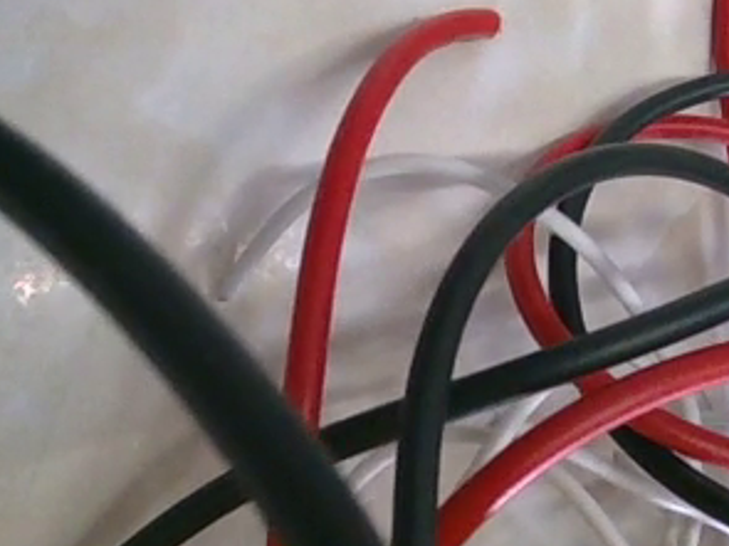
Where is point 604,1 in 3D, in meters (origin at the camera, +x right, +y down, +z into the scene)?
(0.030, -0.035, 0.126)

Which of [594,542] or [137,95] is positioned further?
[594,542]

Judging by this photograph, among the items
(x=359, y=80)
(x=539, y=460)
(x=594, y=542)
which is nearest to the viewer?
(x=539, y=460)

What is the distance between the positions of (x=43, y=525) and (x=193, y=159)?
36mm

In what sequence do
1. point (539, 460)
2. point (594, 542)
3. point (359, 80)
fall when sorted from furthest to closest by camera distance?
point (594, 542) > point (359, 80) > point (539, 460)

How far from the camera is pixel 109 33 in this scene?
0.088 meters

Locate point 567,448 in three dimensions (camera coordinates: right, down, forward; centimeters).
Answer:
(1.7, 1.5, 8.3)

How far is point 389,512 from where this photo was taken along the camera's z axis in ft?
0.337

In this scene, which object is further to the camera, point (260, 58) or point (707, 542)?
point (707, 542)

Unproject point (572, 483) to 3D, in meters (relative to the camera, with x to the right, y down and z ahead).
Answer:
(0.023, 0.024, 0.110)

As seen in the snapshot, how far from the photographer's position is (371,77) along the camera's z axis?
96mm

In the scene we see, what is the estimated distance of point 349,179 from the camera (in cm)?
8.7

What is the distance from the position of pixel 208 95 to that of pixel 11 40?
1.9 cm

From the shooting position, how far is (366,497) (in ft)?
0.339

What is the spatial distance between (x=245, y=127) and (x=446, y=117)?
26 mm

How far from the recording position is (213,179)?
0.309 ft

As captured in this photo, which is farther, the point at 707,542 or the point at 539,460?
the point at 707,542

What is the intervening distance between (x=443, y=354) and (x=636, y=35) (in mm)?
71

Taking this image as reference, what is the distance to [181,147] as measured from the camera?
92 millimetres

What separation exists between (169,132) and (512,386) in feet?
0.129

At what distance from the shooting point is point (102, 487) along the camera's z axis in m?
0.087

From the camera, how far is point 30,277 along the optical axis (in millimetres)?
84
